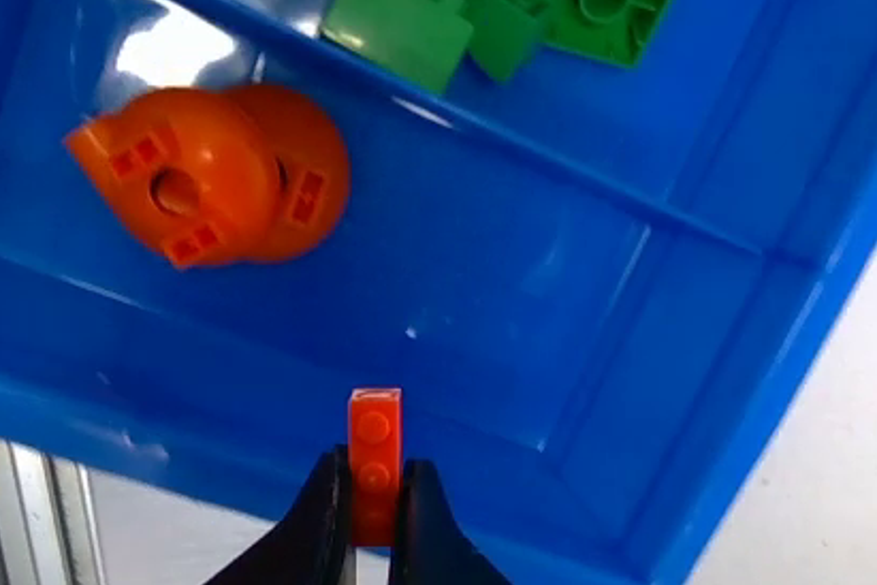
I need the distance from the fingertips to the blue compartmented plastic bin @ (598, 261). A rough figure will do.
About 13 cm
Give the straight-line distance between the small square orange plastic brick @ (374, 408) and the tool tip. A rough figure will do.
About 2 cm
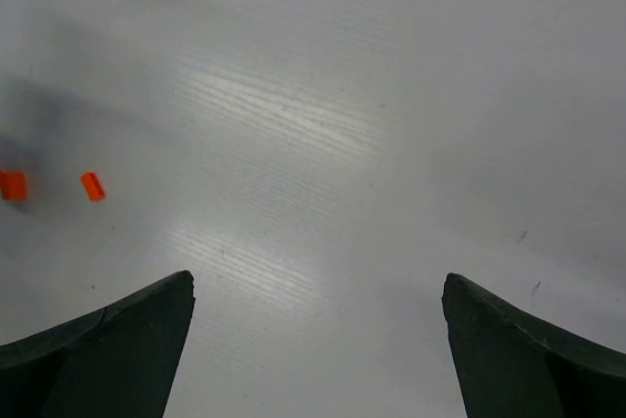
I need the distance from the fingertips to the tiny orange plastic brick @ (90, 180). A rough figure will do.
About 31 cm
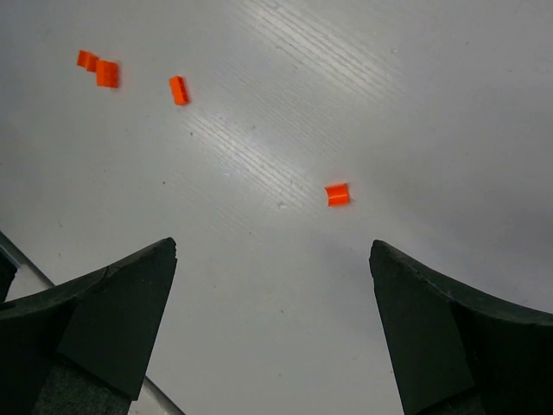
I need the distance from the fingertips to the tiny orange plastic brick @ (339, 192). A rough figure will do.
About 13 cm
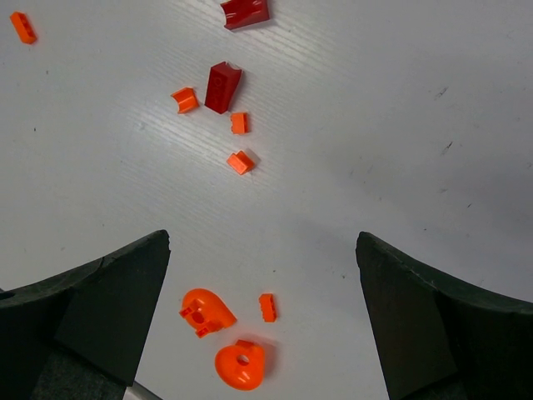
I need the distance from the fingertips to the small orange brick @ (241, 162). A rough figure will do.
About 11 cm
